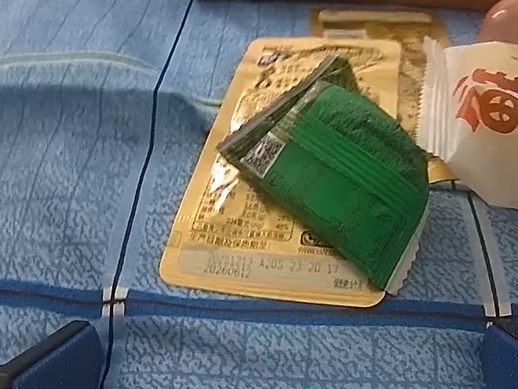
Q1. Which side of the frame, right or left, holds the green sachet at pixel (338, 179)?
A1. right

Q2. If the flat gold packet at pixel (213, 203) slides right in the image, does the sideways gap between it and the green sachet at pixel (338, 179) get smaller?
A2. yes

